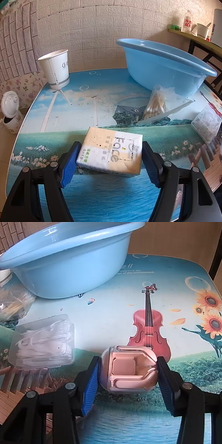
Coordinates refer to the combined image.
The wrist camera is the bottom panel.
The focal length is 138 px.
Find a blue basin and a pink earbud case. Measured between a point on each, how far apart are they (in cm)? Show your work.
Blue basin: pixel (73, 258), depth ~ 13.4 cm
Pink earbud case: pixel (130, 371), depth ~ 10.3 cm
Offset in the image plane ~ 12.6 cm
Depth offset = 13.4 - 10.3 = 3.1 cm
Total distance = sqrt(offset in the image plane**2 + depth offset**2) = sqrt(12.6**2 + 3.1**2) = 13.0 cm
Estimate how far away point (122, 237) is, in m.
0.155
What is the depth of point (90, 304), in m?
0.187
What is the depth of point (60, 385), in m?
0.116
